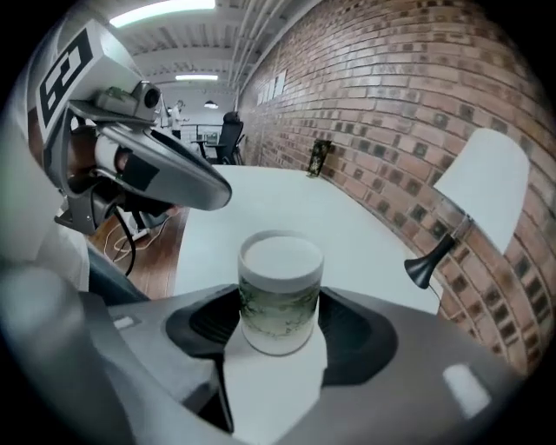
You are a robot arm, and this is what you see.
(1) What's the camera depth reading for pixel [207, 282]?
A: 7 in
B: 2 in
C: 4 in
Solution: A
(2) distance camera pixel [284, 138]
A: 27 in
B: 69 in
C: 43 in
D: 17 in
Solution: C
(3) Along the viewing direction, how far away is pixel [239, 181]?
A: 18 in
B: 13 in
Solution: A
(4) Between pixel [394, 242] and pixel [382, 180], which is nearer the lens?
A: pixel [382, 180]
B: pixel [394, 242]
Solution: B
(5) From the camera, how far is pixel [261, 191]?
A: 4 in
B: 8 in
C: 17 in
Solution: C
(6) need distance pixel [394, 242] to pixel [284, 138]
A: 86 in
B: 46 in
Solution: B
